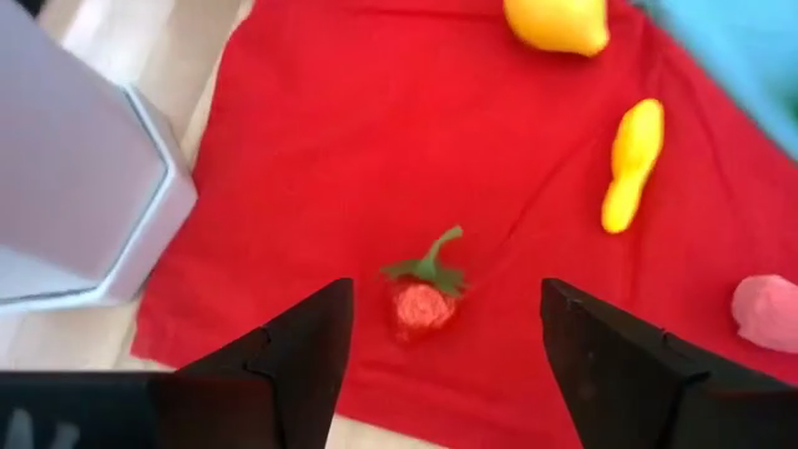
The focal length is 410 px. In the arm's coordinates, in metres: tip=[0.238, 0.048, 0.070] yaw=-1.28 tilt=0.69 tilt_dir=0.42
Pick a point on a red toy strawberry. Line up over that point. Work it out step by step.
Red toy strawberry: at (425, 293)
Where the gripper would land: (442, 323)
Gap right in the picture ≈ -0.007 m
Gap up in the picture ≈ 0.012 m
Picture right, in the arm's axes = (cos(yaw), sin(yaw)) = (cos(-1.28), sin(-1.28)) = (0.287, -0.958)
Picture up, in the arm's axes = (-sin(yaw), cos(yaw)) = (0.958, 0.287)
Move = gap right × picture right + gap up × picture up = -0.007 × (0.287, -0.958) + 0.012 × (0.958, 0.287) = (0.009, 0.010) m
Target = tip + move = (0.238, 0.048) + (0.009, 0.010) = (0.247, 0.058) m
Length of the move = √(0.009² + 0.010²) = 0.013 m
Lined up already (within 0.02 m)? 0.013 < 0.02, so yes
